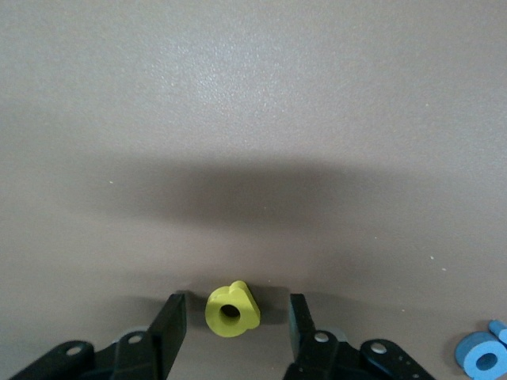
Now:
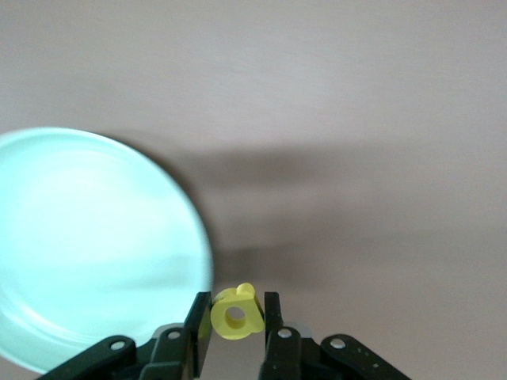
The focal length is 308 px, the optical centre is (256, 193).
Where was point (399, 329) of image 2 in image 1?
[86, 322]
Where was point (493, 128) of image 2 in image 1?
[262, 15]
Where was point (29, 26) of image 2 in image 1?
out of view
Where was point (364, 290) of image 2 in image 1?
[31, 242]
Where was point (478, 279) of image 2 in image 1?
[215, 269]
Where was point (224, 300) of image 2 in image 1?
moved
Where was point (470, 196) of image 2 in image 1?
[216, 125]
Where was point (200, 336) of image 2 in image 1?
on the gripper
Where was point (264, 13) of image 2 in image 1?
out of view
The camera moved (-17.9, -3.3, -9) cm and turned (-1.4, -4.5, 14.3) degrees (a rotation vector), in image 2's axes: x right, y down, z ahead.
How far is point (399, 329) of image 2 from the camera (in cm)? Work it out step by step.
Match in image 1: (86, 322)
Lens distortion: small
With the camera's turn undone = (86, 322) rotated by (1.4, 4.5, -14.3) degrees = (152, 342)
Shift in x = 152 − 399 = -247 px
Pixels from centre = 152 − 256 = -104 px
Depth = (focal length × move right − pixels from centre × move ahead) / shift = (308 × (-17.9) − (-104) × (-9)) / (-247) = (-5513.2 − 936) / (-247) = -6449.2 / (-247) = 26.1 cm
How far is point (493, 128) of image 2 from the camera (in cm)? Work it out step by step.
Match in image 1: (262, 15)
Lens distortion: small
With the camera's turn undone = (262, 15) rotated by (1.4, 4.5, -14.3) degrees = (240, 6)
Shift in x = 240 − 493 = -253 px
Pixels from centre = 240 − 256 = -16 px
Depth = (focal length × move right − pixels from centre × move ahead) / shift = (308 × (-17.9) − (-16) × (-9)) / (-253) = (-5513.2 − 144) / (-253) = -5657.2 / (-253) = 22.4 cm
